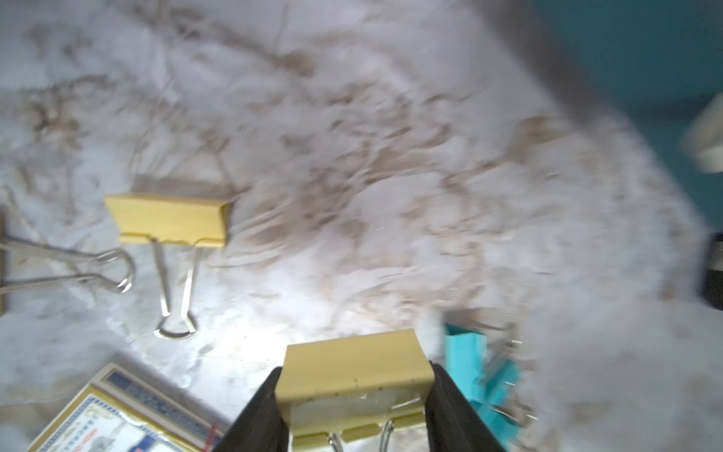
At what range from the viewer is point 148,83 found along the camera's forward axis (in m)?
0.131

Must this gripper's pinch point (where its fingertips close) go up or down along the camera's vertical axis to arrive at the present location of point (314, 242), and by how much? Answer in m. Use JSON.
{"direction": "up", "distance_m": 0.046}

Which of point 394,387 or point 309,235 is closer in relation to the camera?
point 394,387

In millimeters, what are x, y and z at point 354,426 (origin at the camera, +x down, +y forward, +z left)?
(58, 81, 0)

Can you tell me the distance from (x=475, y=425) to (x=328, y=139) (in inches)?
5.65

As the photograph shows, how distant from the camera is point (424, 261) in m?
0.181

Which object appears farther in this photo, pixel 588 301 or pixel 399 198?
pixel 588 301

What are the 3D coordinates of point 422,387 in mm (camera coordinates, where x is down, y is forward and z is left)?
(43, 77, -20)

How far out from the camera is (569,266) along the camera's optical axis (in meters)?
0.213

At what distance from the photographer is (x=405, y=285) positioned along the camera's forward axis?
179 mm

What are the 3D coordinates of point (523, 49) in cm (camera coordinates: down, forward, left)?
(-12.4, 18.0, -11.9)

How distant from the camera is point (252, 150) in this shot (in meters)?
0.146

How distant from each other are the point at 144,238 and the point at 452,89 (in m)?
0.203

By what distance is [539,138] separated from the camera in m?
0.192

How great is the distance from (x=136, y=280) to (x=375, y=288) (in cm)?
14.0

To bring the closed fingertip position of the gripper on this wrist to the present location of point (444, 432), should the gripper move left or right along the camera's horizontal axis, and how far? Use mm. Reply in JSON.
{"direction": "right", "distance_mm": 25}

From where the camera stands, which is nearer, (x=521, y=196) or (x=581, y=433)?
(x=521, y=196)

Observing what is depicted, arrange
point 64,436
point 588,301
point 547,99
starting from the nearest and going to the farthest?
point 64,436 < point 547,99 < point 588,301

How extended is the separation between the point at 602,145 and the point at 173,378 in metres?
0.348

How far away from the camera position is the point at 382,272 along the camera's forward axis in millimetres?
174

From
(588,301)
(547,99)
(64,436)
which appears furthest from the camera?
(588,301)

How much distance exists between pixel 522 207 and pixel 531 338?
0.340ft

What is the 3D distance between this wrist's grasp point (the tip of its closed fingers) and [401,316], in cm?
9.2

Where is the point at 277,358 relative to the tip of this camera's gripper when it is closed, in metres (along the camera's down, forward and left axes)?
(0.024, 0.068, 0.051)

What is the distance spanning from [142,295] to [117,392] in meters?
0.047

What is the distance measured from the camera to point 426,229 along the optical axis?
0.178m

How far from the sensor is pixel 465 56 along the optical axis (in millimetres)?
171
